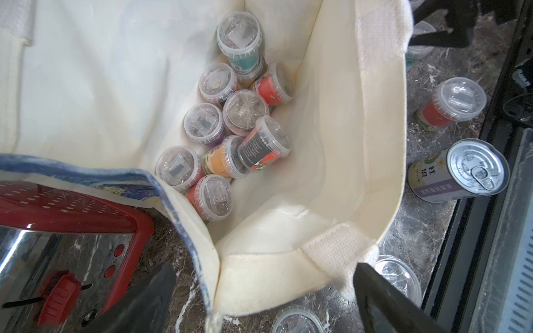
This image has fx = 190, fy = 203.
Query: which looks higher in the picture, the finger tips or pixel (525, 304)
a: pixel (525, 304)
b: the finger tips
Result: b
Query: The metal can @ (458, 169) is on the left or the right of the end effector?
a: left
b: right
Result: b
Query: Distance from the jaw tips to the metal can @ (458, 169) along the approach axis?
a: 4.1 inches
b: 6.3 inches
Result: b
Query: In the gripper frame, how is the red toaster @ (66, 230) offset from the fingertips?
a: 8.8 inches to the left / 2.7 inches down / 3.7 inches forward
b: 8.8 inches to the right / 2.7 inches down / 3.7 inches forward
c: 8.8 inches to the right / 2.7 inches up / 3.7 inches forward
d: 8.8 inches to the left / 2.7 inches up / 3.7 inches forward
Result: a
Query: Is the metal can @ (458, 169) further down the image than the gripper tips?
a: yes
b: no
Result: b
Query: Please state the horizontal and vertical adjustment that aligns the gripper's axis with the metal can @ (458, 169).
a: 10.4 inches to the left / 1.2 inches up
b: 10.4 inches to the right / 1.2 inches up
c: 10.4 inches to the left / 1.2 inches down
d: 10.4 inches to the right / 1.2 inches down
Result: d
